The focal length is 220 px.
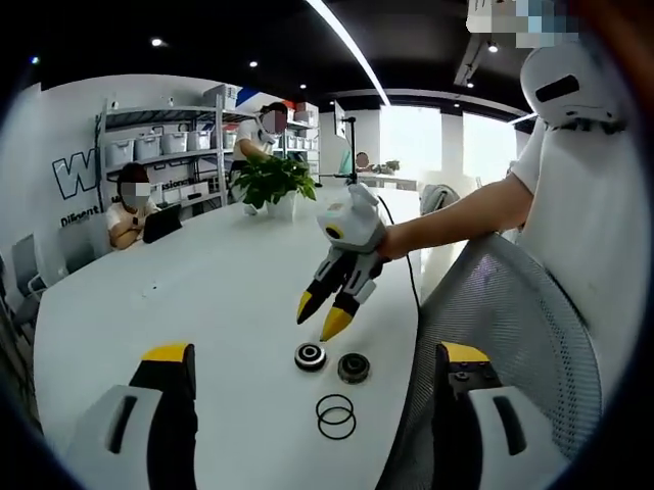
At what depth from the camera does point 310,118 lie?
4241mm

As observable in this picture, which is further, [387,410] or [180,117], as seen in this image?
[180,117]

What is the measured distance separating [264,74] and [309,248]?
13.979 feet

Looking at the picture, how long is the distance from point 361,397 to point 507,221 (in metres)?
0.349

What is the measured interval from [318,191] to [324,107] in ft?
16.743

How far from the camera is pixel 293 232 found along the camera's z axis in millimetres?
791

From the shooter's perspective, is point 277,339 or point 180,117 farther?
point 180,117

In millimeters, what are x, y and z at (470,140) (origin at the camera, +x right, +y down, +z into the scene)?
(3918, -2876, 4231)

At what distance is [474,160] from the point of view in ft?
14.305

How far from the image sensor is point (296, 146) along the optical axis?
407.4 centimetres

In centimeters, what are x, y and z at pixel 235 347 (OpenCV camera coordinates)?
(-13.9, 15.8, 29.8)

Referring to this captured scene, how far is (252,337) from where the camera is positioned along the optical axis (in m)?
0.322

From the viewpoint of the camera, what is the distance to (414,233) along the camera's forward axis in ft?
1.047

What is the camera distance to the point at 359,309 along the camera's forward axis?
1.268 feet

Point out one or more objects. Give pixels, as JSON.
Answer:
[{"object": "mesh chair", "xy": [510, 338]}]

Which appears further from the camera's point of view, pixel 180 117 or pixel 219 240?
pixel 180 117

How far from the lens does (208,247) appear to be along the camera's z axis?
675mm

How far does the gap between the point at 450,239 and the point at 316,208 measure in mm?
865
